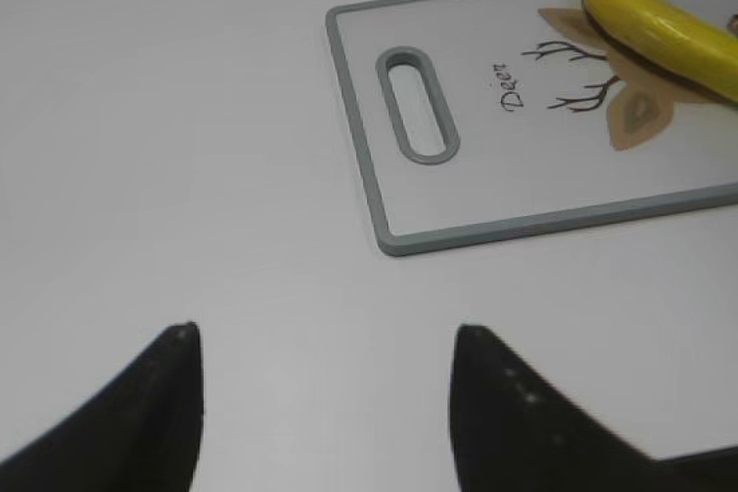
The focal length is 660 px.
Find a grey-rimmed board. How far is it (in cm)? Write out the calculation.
Pixel: (531, 168)
Opposite edges: (353, 134), (680, 83)
Apparent size = sqrt((680 - 353)**2 + (134 - 83)**2) = 331 px
Actual size ~ 22.1 cm
Distance from the camera = focal length * actual size / apparent size = 660 * 22.1 / 331 = 44.1 cm
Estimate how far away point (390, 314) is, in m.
0.37
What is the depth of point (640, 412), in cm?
32.8
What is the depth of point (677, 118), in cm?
42.6
